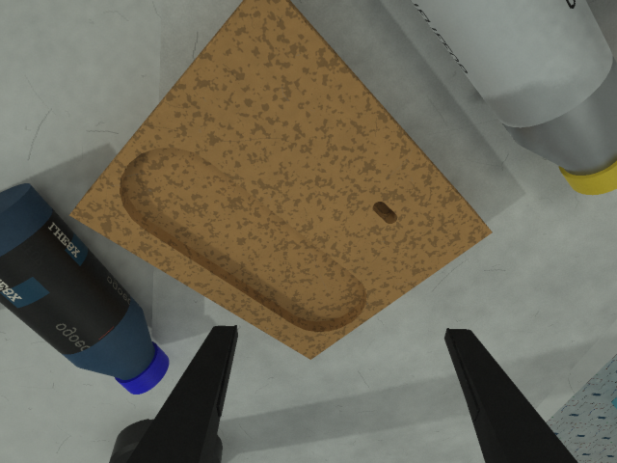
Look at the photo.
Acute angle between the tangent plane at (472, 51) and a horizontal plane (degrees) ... 56
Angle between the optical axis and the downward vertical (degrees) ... 35
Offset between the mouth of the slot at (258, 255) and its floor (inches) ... 0.3
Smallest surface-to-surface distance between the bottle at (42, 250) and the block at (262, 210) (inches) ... 0.4
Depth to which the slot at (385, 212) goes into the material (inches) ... 0.4
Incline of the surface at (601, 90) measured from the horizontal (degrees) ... 19
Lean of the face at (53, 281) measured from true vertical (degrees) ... 47
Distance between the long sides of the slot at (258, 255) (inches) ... 2.0
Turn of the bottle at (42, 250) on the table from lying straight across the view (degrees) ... 69
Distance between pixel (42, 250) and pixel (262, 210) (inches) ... 4.1
